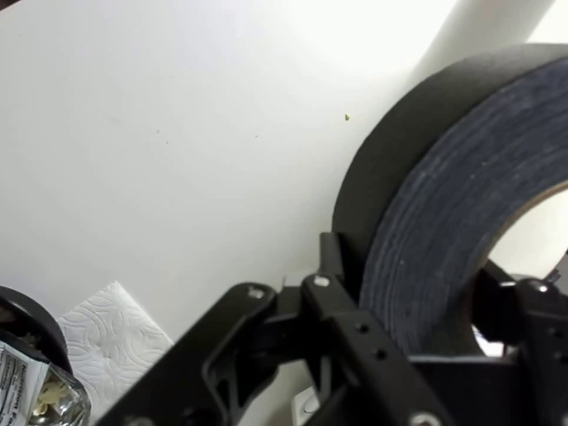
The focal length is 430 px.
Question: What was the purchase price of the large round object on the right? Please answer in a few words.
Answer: The photo cannot show this.

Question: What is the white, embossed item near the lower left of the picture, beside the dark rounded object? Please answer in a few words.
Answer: A paper towel

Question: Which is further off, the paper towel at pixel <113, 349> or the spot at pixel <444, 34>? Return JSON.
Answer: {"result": "paper towel at pixel <113, 349>"}

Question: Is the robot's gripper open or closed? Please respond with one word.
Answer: Open

